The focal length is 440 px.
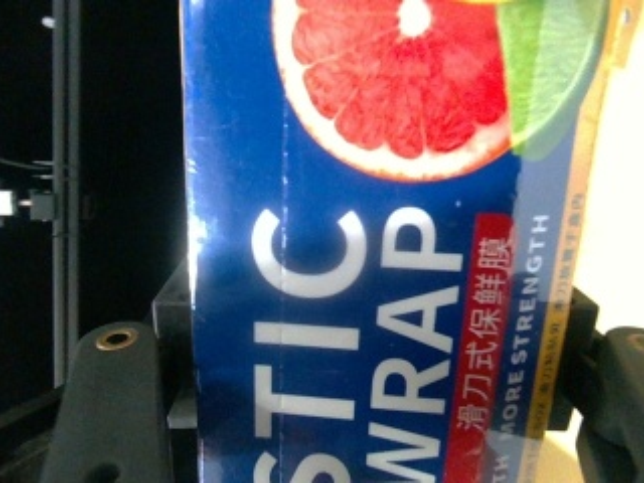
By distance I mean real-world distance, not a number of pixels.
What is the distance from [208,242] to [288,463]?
4.2 cm

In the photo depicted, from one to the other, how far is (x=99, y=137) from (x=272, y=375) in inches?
32.33

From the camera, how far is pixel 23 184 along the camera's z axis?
29.11 inches

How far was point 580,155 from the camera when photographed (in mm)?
62

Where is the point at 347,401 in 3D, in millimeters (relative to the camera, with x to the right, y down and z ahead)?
(4, 27, 75)

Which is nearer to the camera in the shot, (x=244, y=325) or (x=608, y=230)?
(x=244, y=325)

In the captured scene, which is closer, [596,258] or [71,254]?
[596,258]

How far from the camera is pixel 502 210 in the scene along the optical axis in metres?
0.065

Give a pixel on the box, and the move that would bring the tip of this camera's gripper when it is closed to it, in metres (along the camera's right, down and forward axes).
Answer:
(387,250), offset (0.005, -0.005, -0.045)

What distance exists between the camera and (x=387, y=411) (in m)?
0.074

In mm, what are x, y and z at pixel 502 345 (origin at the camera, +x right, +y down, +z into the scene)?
(29, 17, 70)

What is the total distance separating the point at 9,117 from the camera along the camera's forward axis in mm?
716

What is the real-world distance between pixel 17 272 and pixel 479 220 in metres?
0.892

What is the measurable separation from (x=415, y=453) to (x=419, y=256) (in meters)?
0.035

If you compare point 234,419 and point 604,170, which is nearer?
point 234,419

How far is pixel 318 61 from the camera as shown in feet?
0.199

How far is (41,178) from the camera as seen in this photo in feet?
2.450

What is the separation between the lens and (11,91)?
71.1 cm
